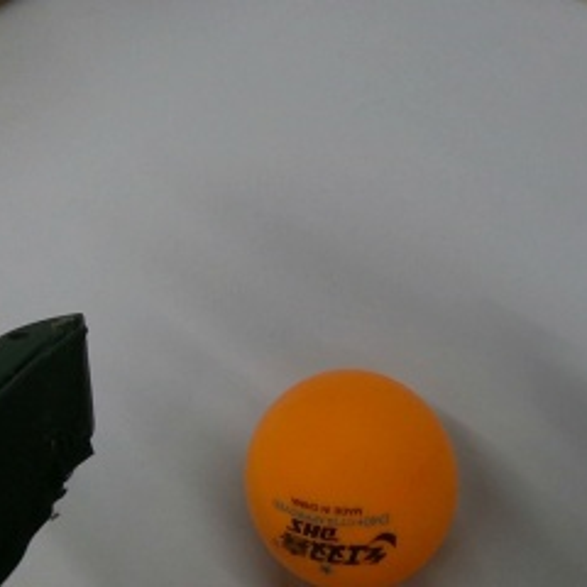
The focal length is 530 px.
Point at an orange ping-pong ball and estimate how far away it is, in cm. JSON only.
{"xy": [353, 473], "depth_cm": 8.8}
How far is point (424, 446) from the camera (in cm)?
9.2
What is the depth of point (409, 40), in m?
0.215
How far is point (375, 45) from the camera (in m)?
0.215
